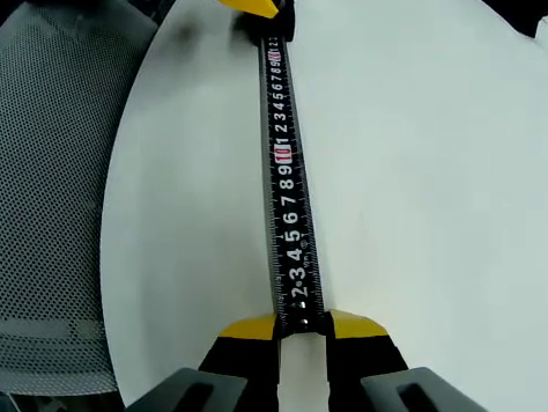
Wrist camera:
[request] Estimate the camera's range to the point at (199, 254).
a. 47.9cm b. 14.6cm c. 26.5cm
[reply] b. 14.6cm
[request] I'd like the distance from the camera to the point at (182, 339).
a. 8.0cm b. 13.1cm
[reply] b. 13.1cm
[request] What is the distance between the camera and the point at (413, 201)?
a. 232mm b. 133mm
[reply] b. 133mm
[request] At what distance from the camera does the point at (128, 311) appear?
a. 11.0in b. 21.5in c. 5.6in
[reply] c. 5.6in
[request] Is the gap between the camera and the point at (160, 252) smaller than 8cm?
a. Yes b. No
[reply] b. No
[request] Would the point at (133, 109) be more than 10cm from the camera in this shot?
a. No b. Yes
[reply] b. Yes
